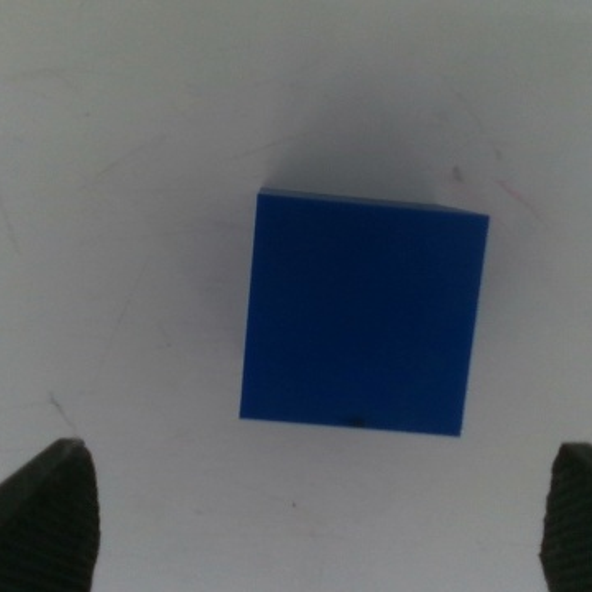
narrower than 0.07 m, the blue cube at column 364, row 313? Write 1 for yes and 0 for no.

1

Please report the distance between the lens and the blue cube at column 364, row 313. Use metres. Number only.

0.167

